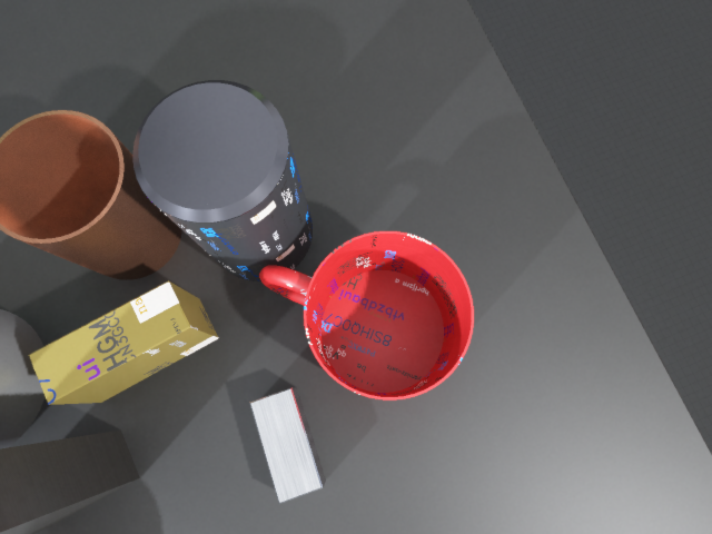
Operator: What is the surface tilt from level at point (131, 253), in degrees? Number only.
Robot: 89
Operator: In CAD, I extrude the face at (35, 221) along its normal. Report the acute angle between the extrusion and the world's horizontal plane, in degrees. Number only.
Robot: 1
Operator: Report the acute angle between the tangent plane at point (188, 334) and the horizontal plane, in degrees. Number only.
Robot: 89
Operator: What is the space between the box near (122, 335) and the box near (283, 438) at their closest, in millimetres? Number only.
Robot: 46
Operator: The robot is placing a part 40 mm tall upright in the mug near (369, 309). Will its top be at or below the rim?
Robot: Yes.
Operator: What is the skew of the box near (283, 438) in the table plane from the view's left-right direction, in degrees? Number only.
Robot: 71
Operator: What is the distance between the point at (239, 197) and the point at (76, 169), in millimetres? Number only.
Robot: 153
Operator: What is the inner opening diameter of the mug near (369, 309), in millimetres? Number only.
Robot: 79
